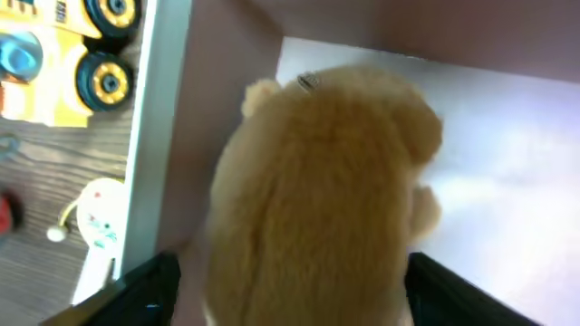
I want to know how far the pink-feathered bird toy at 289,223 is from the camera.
I can't find the pink-feathered bird toy in this picture.

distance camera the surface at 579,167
around 0.126 m

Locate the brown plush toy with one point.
317,199

